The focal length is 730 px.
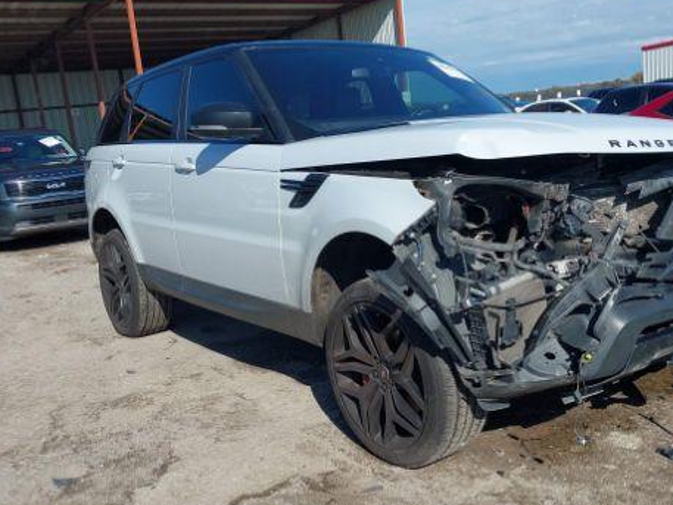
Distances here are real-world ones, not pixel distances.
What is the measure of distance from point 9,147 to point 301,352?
27.7ft

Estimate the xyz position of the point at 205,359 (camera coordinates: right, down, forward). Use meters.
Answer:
(-0.89, 0.74, 5.00)

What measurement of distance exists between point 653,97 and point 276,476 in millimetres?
11253

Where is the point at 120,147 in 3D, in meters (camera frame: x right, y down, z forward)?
(-1.55, -0.75, 5.29)

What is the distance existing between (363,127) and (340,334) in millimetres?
1058

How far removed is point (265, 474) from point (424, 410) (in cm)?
84

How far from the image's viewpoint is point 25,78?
93.4 ft

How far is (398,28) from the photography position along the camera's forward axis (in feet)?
58.2

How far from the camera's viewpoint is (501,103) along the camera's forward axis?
175 inches

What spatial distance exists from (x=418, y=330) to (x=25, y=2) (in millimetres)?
16386

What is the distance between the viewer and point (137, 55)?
49.3 feet

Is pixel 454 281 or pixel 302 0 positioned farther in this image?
pixel 302 0

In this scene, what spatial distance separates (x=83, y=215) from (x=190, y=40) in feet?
44.0

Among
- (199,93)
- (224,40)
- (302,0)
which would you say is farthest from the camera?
(224,40)

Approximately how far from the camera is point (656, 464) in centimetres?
305

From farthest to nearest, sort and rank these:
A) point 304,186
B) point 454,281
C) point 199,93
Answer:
point 199,93, point 304,186, point 454,281

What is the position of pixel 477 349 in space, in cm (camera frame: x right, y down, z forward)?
(53, 36, 270)

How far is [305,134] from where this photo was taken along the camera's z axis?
3.57 meters

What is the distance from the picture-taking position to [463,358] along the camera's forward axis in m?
2.71

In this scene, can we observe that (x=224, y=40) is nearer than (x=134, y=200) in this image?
No

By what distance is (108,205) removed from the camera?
5387 millimetres

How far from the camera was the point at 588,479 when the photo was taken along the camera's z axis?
9.78 feet

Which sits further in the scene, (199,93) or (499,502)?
(199,93)
